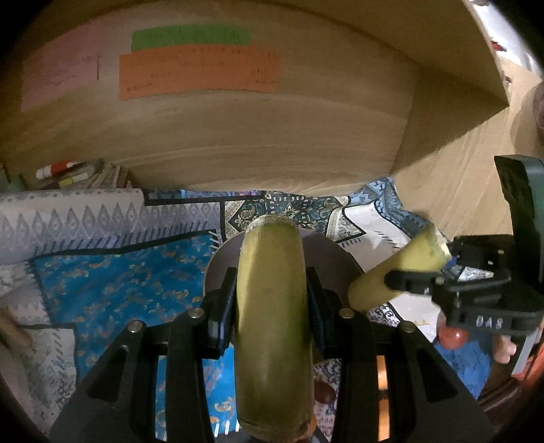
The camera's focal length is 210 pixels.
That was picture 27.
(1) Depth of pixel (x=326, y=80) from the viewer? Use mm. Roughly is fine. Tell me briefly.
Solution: Pixel (x=326, y=80) is at a depth of 254 mm.
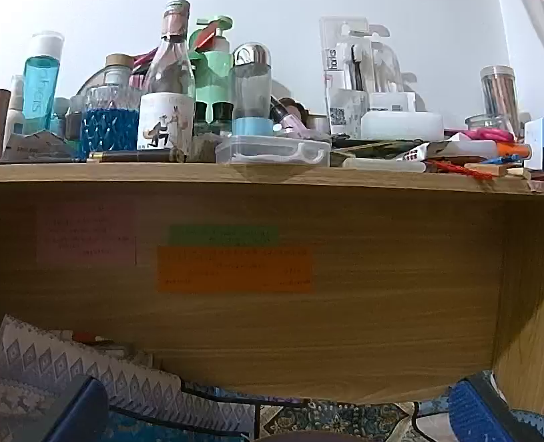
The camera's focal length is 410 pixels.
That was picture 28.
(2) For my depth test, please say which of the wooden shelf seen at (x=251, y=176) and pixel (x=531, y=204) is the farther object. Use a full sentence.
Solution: Looking at the wooden shelf seen at (x=251, y=176) and pixel (x=531, y=204), the one further back is pixel (x=531, y=204).
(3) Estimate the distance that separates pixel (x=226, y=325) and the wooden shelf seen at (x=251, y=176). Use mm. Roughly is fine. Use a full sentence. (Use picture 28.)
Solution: The distance from pixel (x=226, y=325) to the wooden shelf seen at (x=251, y=176) is 282 mm.
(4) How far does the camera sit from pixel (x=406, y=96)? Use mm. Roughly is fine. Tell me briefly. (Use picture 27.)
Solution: The photo places pixel (x=406, y=96) at a depth of 309 mm.
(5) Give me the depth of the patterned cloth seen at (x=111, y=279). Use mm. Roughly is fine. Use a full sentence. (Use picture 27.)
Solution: Seen from the camera, the patterned cloth seen at (x=111, y=279) lies at a depth of 174 mm.
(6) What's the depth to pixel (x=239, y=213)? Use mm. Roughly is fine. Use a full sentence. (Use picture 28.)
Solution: By my estimate, pixel (x=239, y=213) is 535 mm from the camera.
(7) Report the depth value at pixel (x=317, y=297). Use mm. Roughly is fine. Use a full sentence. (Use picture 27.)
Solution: The estimated depth of pixel (x=317, y=297) from the camera is 90 mm.
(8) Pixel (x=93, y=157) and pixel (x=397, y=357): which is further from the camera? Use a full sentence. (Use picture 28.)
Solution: Comparing pixel (x=93, y=157) with pixel (x=397, y=357), the object at greater depth is pixel (x=397, y=357).
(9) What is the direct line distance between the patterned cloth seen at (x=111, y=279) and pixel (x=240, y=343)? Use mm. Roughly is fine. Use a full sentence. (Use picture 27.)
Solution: distance from the patterned cloth seen at (x=111, y=279) to pixel (x=240, y=343) is roughly 190 mm
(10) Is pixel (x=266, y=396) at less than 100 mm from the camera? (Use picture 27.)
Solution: Yes
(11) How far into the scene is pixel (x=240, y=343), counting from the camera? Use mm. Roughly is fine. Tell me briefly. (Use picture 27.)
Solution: The depth of pixel (x=240, y=343) is 80 mm.
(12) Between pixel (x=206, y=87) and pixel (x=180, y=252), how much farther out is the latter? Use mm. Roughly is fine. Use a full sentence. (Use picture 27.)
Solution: Seen from the camera, pixel (x=180, y=252) lies further off than pixel (x=206, y=87) by about 45 mm.
